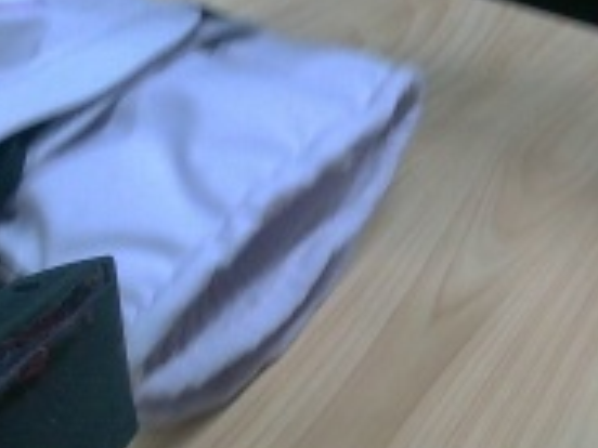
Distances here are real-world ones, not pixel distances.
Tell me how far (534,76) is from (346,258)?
0.163 meters

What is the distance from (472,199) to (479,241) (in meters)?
0.024

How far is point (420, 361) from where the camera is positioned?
197mm

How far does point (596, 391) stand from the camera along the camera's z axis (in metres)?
0.187

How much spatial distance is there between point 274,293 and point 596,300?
0.106m

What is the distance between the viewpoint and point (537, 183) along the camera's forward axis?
0.869ft

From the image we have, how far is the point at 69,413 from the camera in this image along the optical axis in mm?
78

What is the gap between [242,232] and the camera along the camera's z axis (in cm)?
16.1

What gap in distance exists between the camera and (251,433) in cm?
18.0

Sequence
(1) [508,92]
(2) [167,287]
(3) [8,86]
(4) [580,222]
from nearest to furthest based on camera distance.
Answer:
1. (2) [167,287]
2. (3) [8,86]
3. (4) [580,222]
4. (1) [508,92]

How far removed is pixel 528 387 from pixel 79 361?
0.468ft

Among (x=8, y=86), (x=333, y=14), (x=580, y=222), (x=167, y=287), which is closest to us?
(x=167, y=287)

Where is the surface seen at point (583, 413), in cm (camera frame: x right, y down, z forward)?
(7.8, 5.2, 18.2)

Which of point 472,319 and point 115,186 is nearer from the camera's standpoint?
point 115,186

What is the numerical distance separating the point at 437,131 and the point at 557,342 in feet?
0.391

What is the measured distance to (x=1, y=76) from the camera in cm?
17.8

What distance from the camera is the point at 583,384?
189 millimetres

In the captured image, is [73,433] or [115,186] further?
[115,186]

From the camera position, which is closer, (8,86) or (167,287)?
(167,287)

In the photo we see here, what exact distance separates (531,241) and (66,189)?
0.151m

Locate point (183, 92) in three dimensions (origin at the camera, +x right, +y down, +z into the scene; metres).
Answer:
(-0.028, -0.032, 0.184)

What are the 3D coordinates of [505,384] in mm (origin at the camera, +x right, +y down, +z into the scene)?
(58, 45, 190)

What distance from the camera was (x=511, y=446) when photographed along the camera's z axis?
0.573 feet
